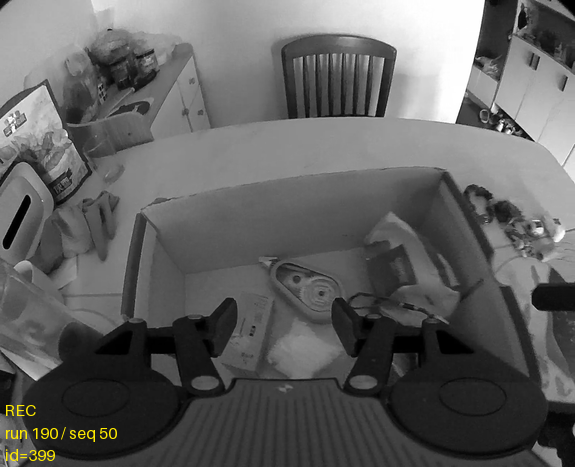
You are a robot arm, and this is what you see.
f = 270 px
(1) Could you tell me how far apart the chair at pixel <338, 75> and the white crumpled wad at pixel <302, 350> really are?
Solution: Best guess: 1026 mm.
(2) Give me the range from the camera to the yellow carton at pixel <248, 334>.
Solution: 213 mm from the camera.
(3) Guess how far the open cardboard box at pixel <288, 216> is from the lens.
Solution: Roughly 238 mm.
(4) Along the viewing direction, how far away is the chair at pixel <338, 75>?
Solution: The depth is 905 mm.
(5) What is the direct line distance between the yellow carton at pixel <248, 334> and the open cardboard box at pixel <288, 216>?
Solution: About 108 mm.
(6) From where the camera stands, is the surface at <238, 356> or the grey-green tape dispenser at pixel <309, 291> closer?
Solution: The surface at <238, 356>, it seems.
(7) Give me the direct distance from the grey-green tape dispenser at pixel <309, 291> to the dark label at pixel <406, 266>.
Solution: They're about 95 mm apart.
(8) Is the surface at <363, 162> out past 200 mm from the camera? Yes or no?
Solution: Yes
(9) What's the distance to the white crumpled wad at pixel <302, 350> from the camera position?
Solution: Somewhere near 223 mm.
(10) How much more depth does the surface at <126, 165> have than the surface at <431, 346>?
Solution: I'd say 347 mm.
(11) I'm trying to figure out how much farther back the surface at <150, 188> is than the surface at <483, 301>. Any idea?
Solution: Estimated 203 mm.
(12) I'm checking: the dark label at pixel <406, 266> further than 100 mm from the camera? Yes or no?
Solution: Yes
